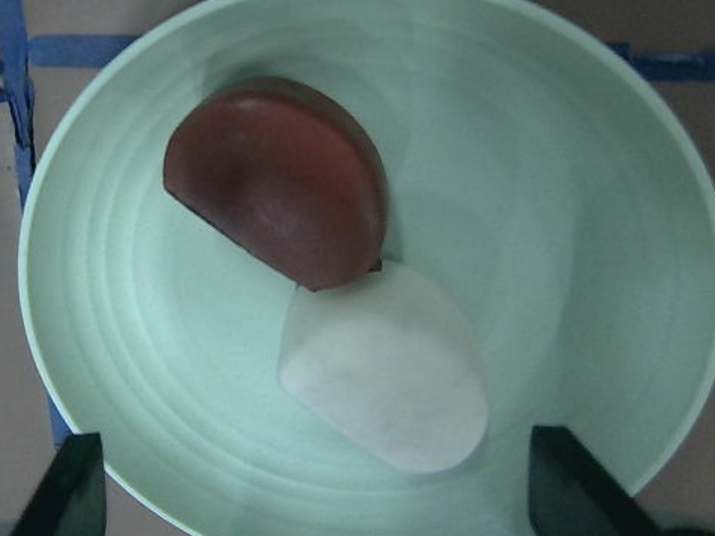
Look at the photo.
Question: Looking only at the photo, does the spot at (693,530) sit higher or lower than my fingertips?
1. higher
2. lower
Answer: 2.

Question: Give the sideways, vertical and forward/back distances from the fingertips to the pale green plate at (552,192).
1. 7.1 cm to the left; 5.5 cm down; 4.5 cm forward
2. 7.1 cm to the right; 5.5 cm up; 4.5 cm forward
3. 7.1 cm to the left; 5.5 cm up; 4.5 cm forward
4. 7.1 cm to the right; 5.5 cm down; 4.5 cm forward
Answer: 2.

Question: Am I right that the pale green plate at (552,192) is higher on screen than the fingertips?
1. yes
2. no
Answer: 1.

